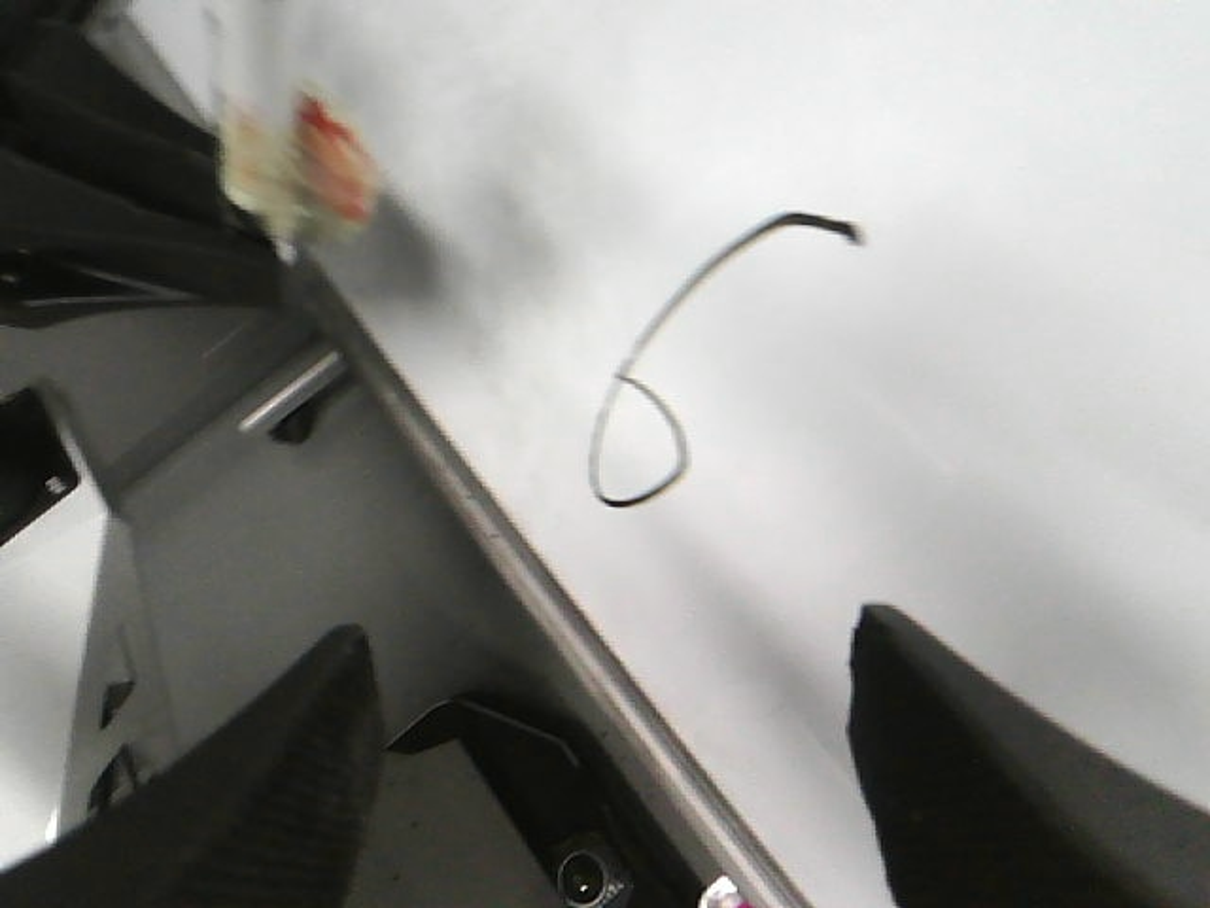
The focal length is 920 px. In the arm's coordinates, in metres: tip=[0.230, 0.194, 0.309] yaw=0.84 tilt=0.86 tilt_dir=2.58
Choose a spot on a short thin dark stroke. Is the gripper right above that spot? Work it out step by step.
Short thin dark stroke: pixel (624, 377)
Spot straight below the gripper: (738, 817)
Offset right in the image ≈ -0.016 m
Offset up in the image ≈ 0.114 m
Image right, in the arm's axes = (cos(yaw), sin(yaw)) = (cos(0.84), sin(0.84)) = (0.667, 0.745)
Image up, in the arm's axes = (-sin(yaw), cos(yaw)) = (-0.745, 0.667)
Move = offset right × image right + offset up × image up = -0.016 × (0.667, 0.745) + 0.114 × (-0.745, 0.667) = (-0.096, 0.064) m
Goal = tip + move = (0.230, 0.194) + (-0.096, 0.064) = (0.134, 0.258) m
Distance to move = √((-0.096)² + 0.064²) = 0.115 m
Lined up (within 0.02 m)? 0.115 ≥ 0.02, so no
